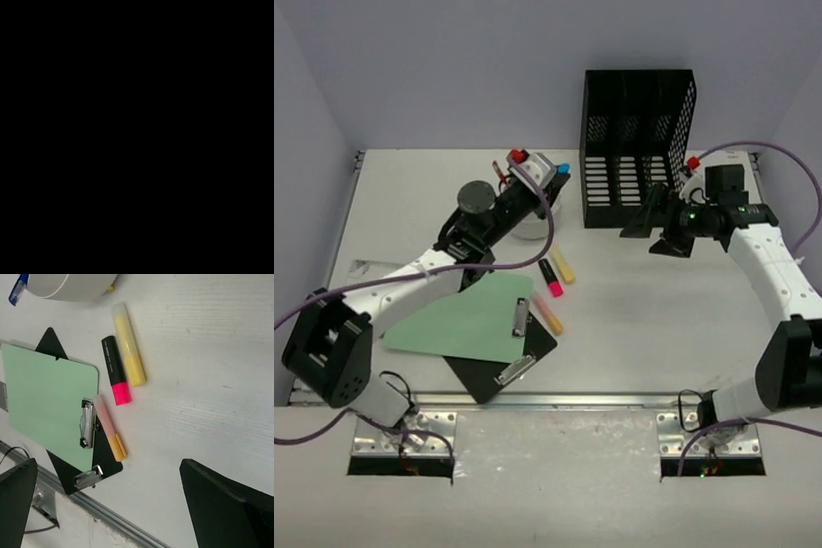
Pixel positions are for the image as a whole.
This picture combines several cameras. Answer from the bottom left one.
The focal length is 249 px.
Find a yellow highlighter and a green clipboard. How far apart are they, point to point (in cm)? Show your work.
Yellow highlighter: pixel (128, 344), depth: about 34.5 cm
Green clipboard: pixel (45, 400), depth: about 53.5 cm
Gap in the image plane: about 17.5 cm
Depth gap = 53.5 - 34.5 = 19.0 cm
Total distance = sqrt(gap in the image plane^2 + depth gap^2) = sqrt(17.5^2 + 19.0^2) = 25.8 cm
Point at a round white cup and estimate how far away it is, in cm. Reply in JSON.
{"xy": [71, 283], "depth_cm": 29.5}
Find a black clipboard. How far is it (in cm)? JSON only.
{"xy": [107, 464], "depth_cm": 46.0}
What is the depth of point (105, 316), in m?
0.378
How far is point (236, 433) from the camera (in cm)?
28.9
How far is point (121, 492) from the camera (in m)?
0.454
